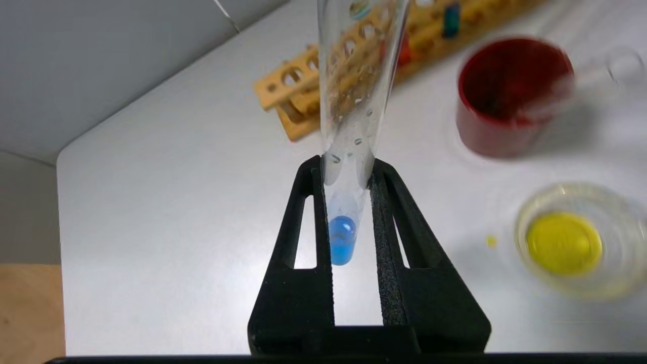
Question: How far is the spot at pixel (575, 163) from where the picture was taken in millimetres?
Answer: Approximately 304 millimeters.

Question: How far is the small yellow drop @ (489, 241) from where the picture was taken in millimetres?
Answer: Approximately 308 millimeters.

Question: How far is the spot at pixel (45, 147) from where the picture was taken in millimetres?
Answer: Approximately 548 millimeters.

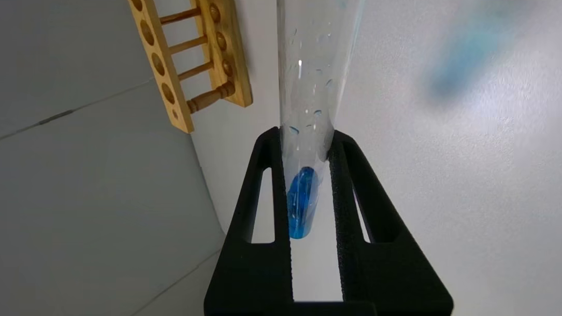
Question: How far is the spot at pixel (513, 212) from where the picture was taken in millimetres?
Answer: Approximately 214 millimeters.

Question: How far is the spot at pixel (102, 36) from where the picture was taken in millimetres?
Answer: Approximately 462 millimeters.

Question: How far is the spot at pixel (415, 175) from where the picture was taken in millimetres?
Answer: Approximately 261 millimeters.

